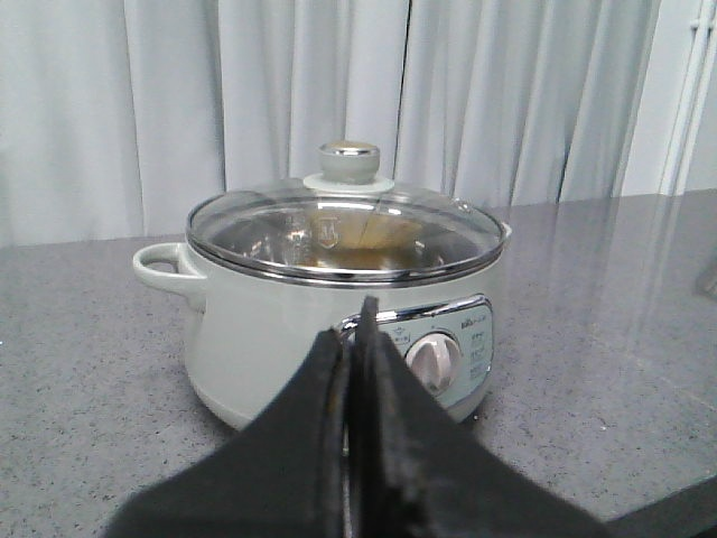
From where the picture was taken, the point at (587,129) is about 1.084 m away.
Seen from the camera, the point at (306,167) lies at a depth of 0.877 m.
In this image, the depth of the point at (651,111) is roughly 1.155 m.
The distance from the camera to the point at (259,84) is 0.800 m.
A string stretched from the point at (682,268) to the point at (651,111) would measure 0.511 m.
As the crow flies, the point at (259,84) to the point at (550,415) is 0.595 m.
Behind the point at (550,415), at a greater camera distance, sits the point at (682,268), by 0.344 m.
